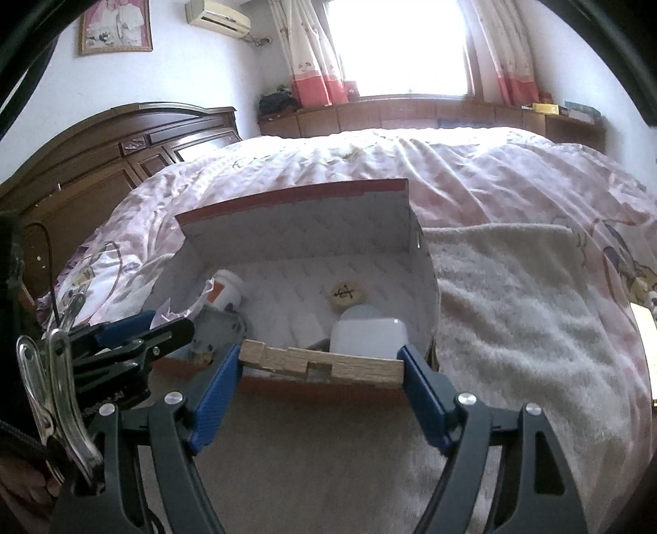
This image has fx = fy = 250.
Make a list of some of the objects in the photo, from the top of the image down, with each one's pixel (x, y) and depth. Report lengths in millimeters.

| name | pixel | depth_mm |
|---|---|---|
| cardboard box | [289, 248] | 289 |
| white plastic container | [228, 288] | 235 |
| round wooden piece | [344, 295] | 223 |
| crumpled plastic wrapper | [163, 315] | 170 |
| white plastic container | [380, 337] | 163 |

